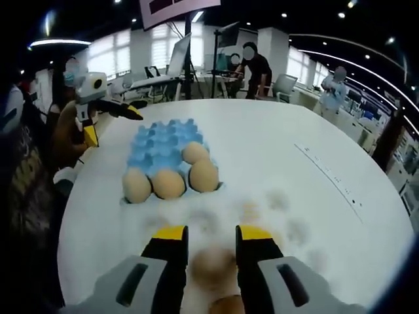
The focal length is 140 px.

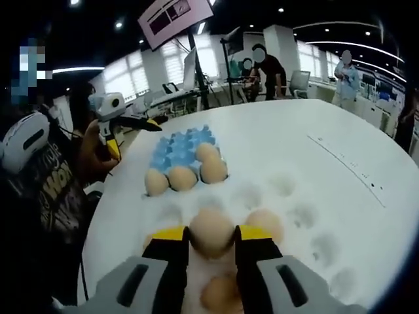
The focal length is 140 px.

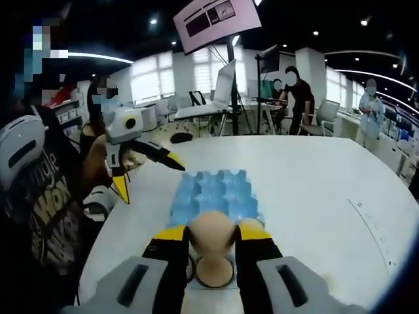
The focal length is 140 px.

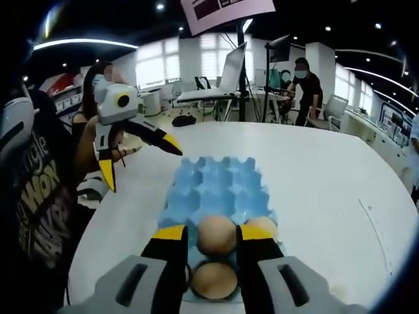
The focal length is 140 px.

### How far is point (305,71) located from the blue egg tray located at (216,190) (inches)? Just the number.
83.9

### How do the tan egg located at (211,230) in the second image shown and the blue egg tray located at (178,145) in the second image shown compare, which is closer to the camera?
tan egg

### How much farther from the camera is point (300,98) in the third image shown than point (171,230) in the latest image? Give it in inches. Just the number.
61.9

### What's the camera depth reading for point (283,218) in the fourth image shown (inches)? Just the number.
7.0

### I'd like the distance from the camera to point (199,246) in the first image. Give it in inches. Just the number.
4.8

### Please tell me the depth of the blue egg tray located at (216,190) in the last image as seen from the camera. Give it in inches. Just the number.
7.9

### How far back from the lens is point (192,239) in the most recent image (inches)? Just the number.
5.1

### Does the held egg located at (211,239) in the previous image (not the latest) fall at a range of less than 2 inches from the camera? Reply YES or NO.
NO

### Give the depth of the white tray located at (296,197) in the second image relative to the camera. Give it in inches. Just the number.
6.9

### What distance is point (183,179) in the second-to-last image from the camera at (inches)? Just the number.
11.6

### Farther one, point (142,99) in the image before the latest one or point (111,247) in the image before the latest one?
point (142,99) in the image before the latest one

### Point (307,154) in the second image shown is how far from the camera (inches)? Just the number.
9.9

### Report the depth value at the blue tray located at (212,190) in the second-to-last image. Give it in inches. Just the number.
10.2

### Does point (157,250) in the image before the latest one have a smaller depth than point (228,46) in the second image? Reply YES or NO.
YES

